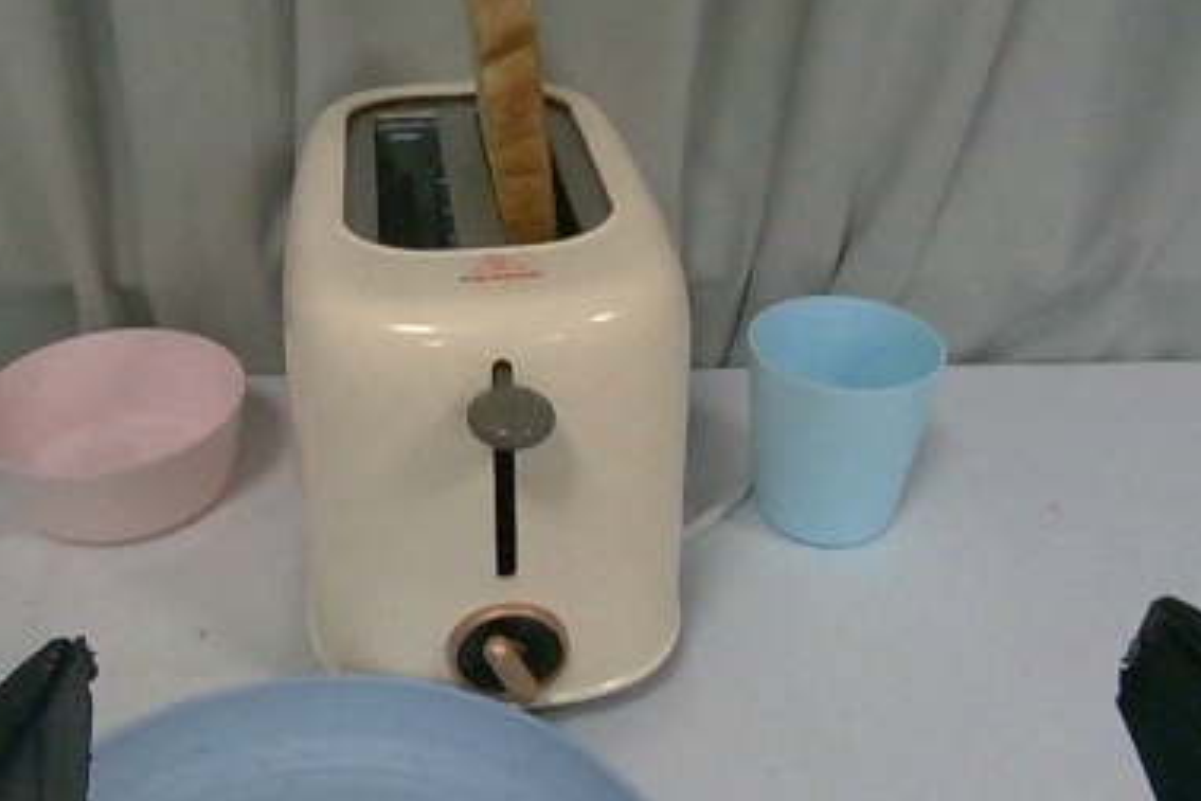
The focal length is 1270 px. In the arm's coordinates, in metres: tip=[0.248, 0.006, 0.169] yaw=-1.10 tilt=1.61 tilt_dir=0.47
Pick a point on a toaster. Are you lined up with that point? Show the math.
Toaster: pixel (487, 379)
Spot straight below the gripper: below the picture
Error right in the picture ≈ -0.004 m
Error up in the picture ≈ 0.240 m
Picture right, in the arm's axes = (cos(yaw), sin(yaw)) = (cos(-1.10), sin(-1.10)) = (0.454, -0.891)
Picture up, in the arm's axes = (-sin(yaw), cos(yaw)) = (0.891, 0.454)
Move = error right × picture right + error up × picture up = -0.004 × (0.454, -0.891) + 0.240 × (0.891, 0.454) = (0.212, 0.113) m
New position = tip + move = (0.248, 0.006) + (0.212, 0.113) = (0.460, 0.119) m
Length of the move = √(0.212² + 0.113²) = 0.240 m
Lined up (within 0.02 m)? 0.240 ≥ 0.02, so no
